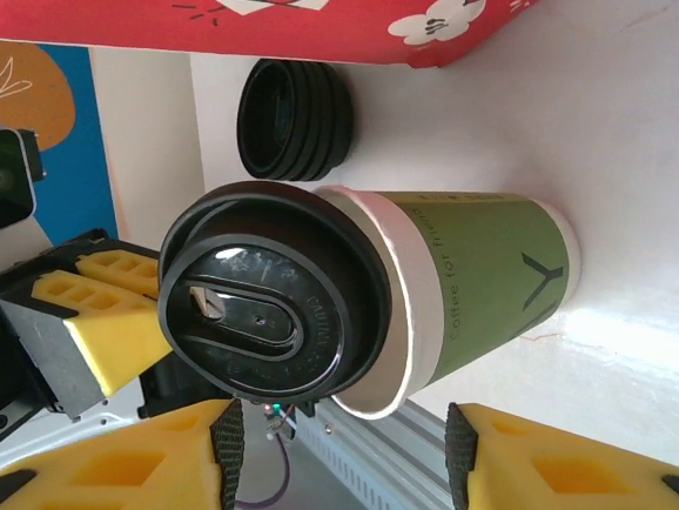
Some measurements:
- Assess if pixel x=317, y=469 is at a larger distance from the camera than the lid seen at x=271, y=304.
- yep
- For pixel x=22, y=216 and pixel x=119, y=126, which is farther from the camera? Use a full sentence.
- Comparing how far pixel x=22, y=216 and pixel x=119, y=126 are from the camera, the farther is pixel x=119, y=126.
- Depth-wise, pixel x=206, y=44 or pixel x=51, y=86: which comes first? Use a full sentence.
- Comparing how far pixel x=206, y=44 and pixel x=51, y=86 are from the camera, the nearer is pixel x=206, y=44.
